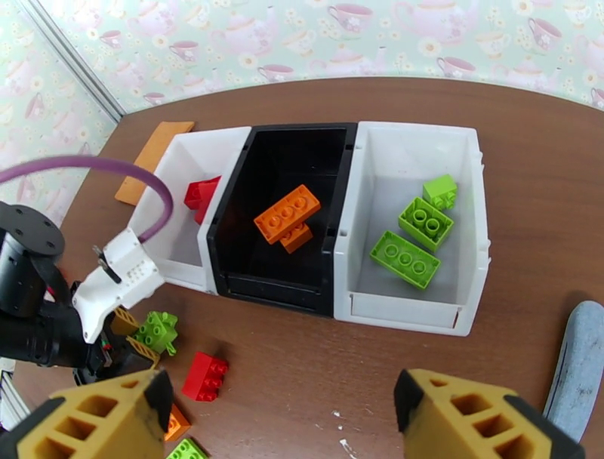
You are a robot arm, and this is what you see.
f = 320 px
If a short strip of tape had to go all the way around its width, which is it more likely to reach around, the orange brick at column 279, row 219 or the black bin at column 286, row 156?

the orange brick

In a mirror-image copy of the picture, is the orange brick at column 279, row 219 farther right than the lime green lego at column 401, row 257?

yes

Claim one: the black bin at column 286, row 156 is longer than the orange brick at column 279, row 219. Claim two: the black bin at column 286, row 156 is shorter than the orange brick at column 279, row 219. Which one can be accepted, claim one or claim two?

claim one

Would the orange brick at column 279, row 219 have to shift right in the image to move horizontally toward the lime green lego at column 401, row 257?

yes

